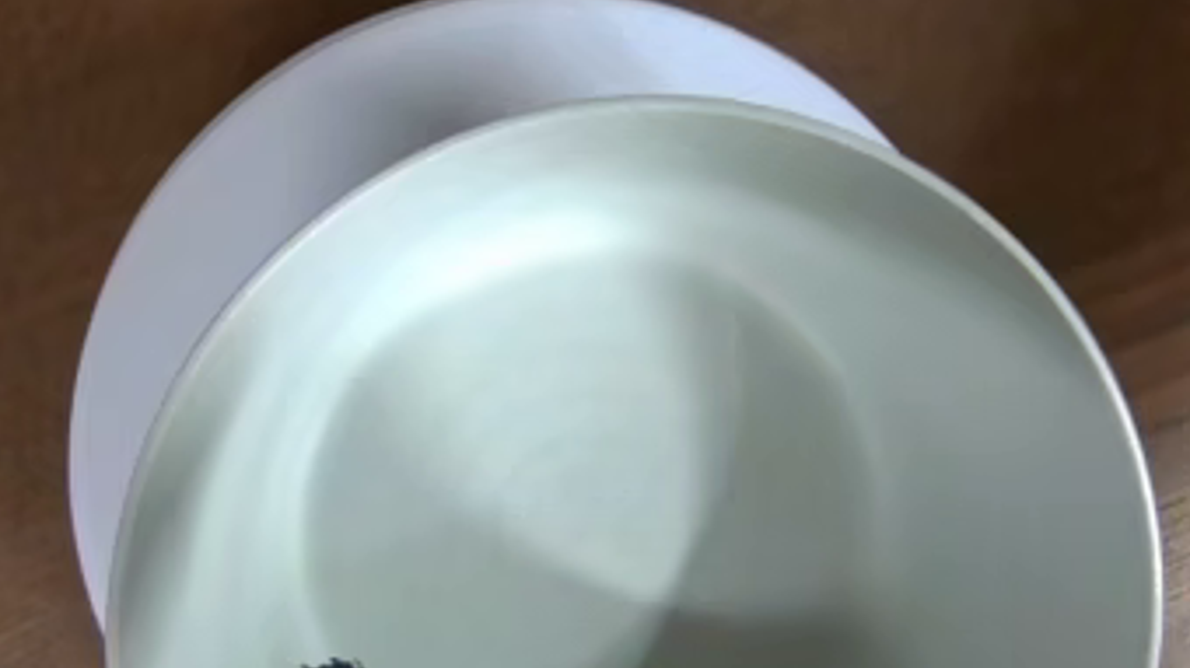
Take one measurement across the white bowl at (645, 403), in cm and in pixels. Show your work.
Actual size ≈ 11.7 cm
Edge pixels: (120, 531), (1153, 531)
Size in pixels = 1153 - 120 = 1033 px
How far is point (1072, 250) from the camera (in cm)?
21.7
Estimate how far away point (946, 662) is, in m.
0.16
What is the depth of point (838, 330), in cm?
16.6
